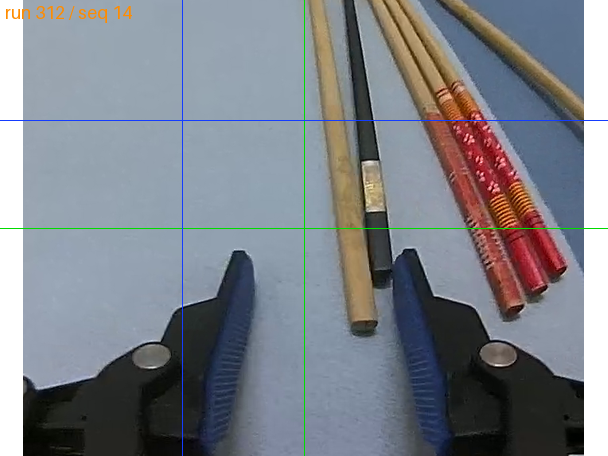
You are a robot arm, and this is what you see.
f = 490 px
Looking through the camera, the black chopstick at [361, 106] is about 172 mm away.
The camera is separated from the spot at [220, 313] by 98 mm.
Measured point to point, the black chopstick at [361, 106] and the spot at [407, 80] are 29 mm apart.
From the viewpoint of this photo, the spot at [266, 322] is 129 mm away.
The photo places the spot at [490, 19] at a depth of 224 mm.
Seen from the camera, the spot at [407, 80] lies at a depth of 186 mm.
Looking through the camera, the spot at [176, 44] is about 197 mm away.
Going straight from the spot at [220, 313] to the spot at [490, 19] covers 210 mm.
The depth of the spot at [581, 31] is 226 mm.
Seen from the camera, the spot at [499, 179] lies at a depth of 155 mm.
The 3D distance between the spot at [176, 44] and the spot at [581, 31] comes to 217 mm.
